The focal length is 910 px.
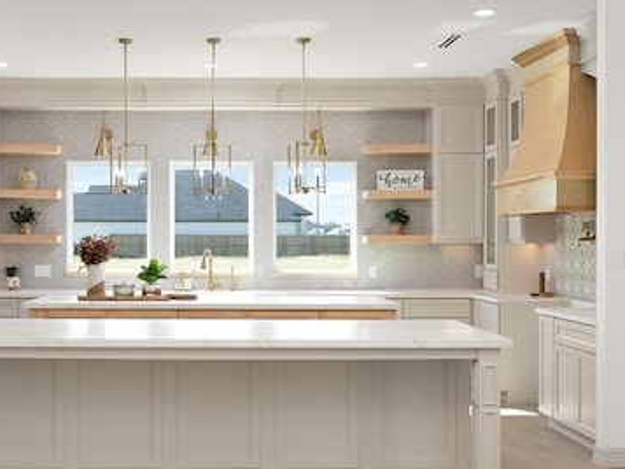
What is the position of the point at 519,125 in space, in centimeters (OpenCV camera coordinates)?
(163, -87, 749)

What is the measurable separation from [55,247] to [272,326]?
444 cm

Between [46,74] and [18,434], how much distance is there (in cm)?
425

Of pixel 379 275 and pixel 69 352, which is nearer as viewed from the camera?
pixel 69 352

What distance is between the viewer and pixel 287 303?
6377mm

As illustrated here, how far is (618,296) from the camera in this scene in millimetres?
5378

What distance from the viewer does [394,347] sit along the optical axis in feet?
12.7

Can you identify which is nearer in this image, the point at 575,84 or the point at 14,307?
the point at 575,84

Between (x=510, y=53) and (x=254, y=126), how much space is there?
2484 mm

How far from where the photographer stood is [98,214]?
844 cm

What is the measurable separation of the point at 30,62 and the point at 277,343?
427 centimetres

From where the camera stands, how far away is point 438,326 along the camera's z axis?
4448 mm

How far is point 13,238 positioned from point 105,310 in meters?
2.03

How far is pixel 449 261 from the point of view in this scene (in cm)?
860

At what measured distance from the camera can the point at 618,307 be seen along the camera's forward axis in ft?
17.7

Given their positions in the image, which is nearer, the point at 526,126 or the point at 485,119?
the point at 526,126

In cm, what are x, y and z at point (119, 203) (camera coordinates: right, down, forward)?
(-181, -29, 845)

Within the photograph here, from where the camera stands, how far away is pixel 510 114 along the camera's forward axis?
7.66m

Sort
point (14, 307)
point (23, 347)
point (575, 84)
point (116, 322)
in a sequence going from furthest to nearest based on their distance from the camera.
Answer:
point (14, 307)
point (575, 84)
point (116, 322)
point (23, 347)

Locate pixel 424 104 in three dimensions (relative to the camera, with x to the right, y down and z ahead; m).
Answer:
(0.98, -1.15, 8.22)

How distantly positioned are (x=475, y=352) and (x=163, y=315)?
121 inches

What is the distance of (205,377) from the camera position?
4232 mm

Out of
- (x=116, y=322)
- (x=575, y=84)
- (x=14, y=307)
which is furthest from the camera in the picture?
(x=14, y=307)
